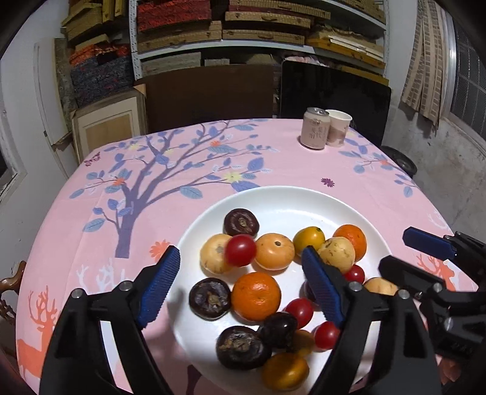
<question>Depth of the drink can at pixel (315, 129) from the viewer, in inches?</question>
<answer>14.6 in</answer>
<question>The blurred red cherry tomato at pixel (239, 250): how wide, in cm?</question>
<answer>2.9 cm</answer>
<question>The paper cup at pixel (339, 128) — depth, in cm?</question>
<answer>37.8 cm</answer>
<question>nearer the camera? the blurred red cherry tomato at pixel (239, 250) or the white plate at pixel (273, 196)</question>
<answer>the blurred red cherry tomato</answer>
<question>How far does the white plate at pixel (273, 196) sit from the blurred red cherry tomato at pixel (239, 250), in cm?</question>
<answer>11.0 cm</answer>
